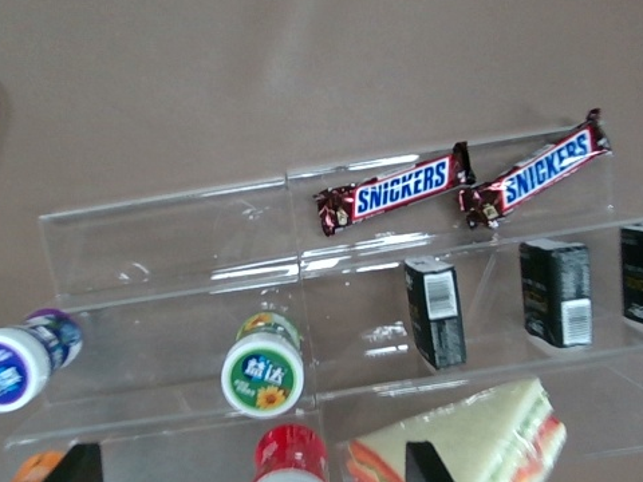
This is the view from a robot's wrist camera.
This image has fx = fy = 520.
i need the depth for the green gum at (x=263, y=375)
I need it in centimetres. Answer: 33.7
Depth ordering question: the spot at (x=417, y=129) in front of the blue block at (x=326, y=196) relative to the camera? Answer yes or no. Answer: blue block not visible
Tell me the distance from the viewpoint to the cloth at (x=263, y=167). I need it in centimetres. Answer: no cloth in this image
